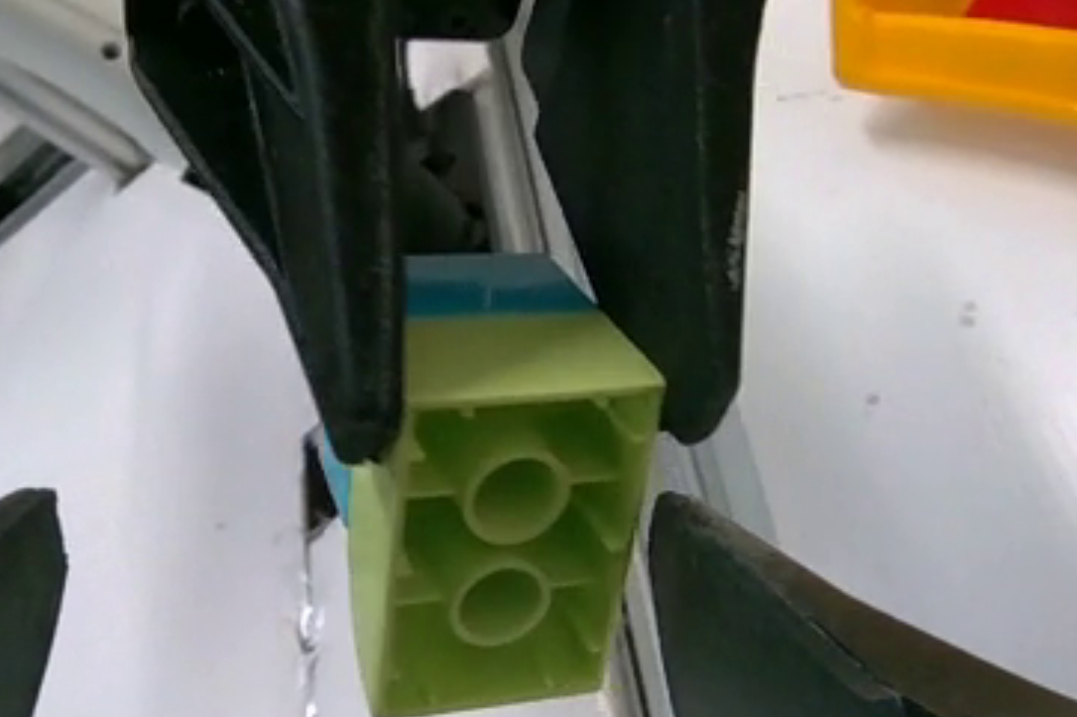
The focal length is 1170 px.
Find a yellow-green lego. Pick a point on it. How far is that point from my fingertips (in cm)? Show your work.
Where the fingertips would meet: pixel (352, 516), depth ≈ 14.9 cm
Yellow-green lego: pixel (495, 522), depth ≈ 13.6 cm
Forward = object depth - fingertip depth = 13.6 - 14.9 = -1.3 cm
Right of the fingertips ≈ 1.7 cm
Down from the fingertips ≈ -0.1 cm
Distance = √(forward² + right² + down²) = √((-1.3)² + 1.7² + (-0.1)²) = 2.1 cm
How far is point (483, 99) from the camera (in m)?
0.598
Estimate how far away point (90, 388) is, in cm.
75.8
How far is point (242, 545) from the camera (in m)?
0.584
